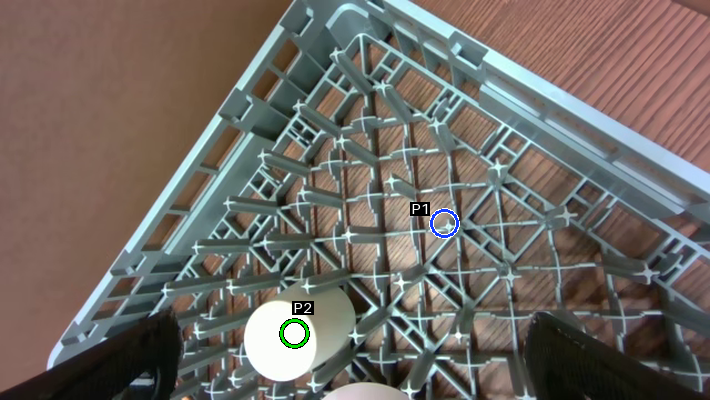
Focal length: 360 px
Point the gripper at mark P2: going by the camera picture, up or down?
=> Down.
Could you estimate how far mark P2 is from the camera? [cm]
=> Roughly 26.0 centimeters.
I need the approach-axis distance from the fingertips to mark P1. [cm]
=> Roughly 22.2 centimeters.
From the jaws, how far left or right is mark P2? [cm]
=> Left 4.2 centimeters.
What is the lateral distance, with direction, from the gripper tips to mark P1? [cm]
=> Right 8.4 centimeters.
